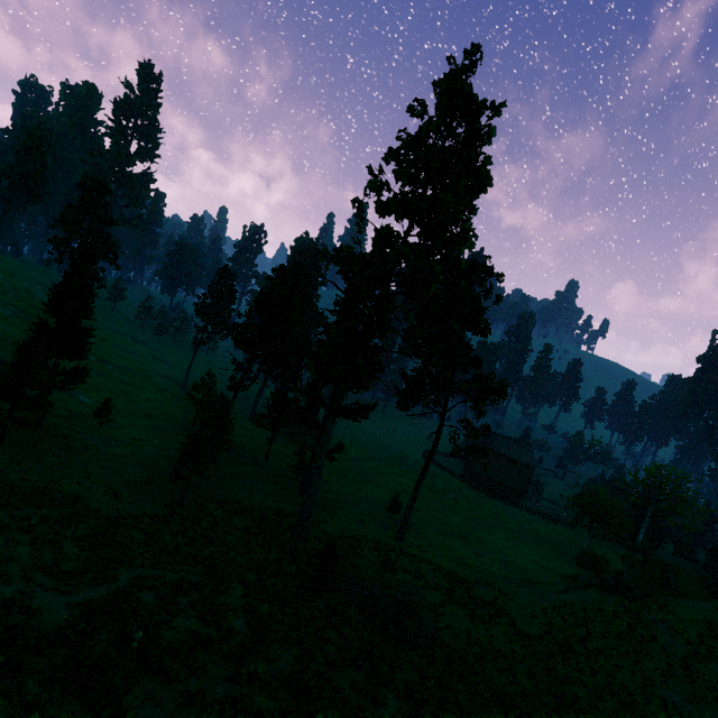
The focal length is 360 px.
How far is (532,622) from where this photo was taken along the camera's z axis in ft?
83.6

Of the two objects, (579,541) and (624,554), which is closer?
(624,554)

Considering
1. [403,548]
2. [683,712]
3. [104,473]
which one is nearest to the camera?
[683,712]

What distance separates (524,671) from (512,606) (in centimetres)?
836

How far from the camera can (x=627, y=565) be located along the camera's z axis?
27.3 meters

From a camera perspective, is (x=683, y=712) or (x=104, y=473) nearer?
(x=683, y=712)

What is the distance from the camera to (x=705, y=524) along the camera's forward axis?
256 ft

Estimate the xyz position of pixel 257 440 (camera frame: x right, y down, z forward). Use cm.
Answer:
(-1624, 1301, 5744)

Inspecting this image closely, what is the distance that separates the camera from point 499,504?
2547 inches

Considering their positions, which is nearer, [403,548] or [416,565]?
[416,565]

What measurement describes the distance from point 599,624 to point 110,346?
7878 cm

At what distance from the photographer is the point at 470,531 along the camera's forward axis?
1913 inches

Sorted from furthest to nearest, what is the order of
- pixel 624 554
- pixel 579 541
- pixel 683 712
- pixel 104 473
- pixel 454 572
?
pixel 579 541 > pixel 454 572 > pixel 104 473 > pixel 624 554 > pixel 683 712

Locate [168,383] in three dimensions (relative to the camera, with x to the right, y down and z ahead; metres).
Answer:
(-35.46, 4.50, 66.94)

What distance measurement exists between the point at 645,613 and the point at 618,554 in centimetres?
4376

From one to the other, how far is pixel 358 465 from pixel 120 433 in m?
36.5

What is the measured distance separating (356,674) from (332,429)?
17.8 metres

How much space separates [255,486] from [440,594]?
21.9 metres

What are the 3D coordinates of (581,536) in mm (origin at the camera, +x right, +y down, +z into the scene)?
(37820, 30199, 60969)

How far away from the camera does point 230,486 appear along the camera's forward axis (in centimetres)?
3759

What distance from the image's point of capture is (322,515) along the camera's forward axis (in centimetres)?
3781

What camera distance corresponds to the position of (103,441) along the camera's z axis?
36.3 metres

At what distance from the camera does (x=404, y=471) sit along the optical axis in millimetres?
66000
